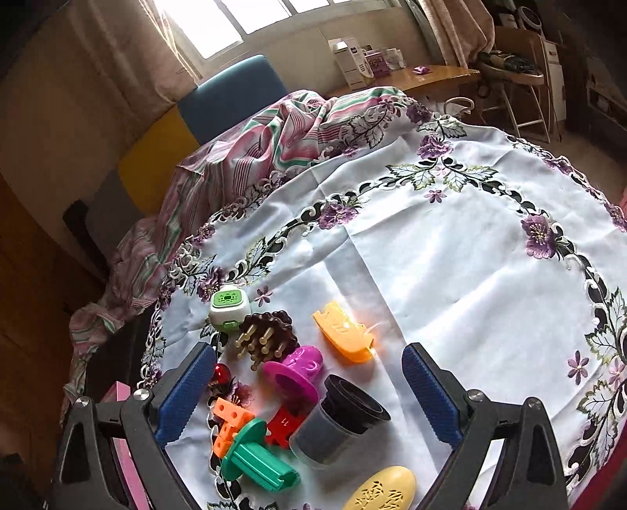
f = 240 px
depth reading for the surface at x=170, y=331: 36.1 centimeters
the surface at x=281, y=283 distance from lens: 30.8 centimeters
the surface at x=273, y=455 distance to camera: 16.0 centimeters
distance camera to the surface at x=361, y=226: 29.7 centimeters
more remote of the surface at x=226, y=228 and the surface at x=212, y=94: the surface at x=212, y=94
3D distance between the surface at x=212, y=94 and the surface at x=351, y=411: 97.6 centimeters
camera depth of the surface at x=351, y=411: 13.5 centimeters
